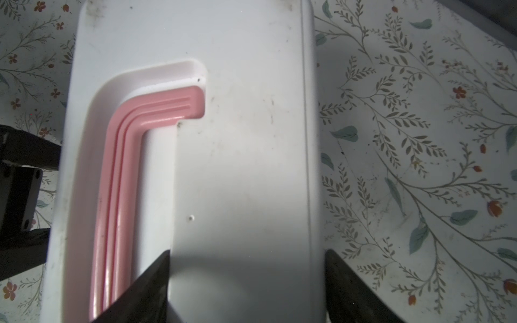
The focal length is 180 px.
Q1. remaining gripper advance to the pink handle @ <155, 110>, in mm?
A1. That'd be 38 mm.

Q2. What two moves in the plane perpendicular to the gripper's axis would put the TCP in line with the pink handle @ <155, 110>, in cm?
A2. Go 5.0 cm to the left and 6.5 cm up.

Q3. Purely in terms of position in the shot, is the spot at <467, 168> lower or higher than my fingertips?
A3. In the shot, the spot at <467, 168> appears higher than the fingertips.

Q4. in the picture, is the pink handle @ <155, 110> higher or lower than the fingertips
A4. The pink handle @ <155, 110> is higher in the picture.

